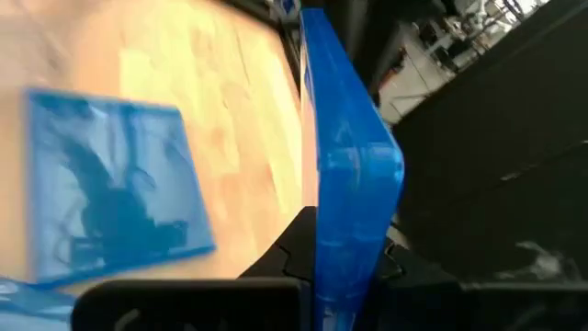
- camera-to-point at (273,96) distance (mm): 508
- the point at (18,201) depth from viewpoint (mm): 222
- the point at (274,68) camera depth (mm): 558
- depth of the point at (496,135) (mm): 1733
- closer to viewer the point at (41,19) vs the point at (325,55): point at (325,55)
